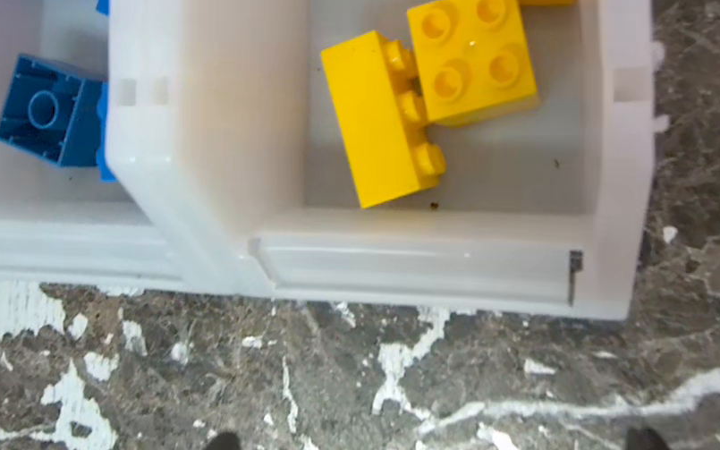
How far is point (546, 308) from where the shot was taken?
171mm

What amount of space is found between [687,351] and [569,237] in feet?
0.212

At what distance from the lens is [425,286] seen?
17.8 centimetres

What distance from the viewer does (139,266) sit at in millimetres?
209

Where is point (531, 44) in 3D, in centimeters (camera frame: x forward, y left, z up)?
(19.4, -5.9, 5.7)

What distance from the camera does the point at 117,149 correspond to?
0.158 m

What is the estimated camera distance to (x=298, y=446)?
23.8 centimetres

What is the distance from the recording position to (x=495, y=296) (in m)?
0.172

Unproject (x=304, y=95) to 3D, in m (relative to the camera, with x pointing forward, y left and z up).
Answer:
(0.219, 0.019, 0.045)

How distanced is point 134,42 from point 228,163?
0.127 feet

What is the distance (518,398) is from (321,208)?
91mm

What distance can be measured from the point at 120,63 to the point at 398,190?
0.266ft

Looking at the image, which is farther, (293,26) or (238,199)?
(293,26)

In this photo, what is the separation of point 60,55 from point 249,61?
0.120 meters

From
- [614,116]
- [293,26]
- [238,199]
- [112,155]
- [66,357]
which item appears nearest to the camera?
[614,116]

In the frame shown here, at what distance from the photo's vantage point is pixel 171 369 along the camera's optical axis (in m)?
0.253

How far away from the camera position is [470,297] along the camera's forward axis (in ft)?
0.577

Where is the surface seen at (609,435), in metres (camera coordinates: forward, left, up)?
(0.200, -0.082, -0.063)

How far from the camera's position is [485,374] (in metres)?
0.212

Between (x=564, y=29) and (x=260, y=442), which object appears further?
(x=260, y=442)

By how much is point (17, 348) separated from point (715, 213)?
0.898 ft

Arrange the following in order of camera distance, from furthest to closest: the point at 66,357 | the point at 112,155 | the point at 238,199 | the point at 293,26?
the point at 66,357, the point at 293,26, the point at 238,199, the point at 112,155

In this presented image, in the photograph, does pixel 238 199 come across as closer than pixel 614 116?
No
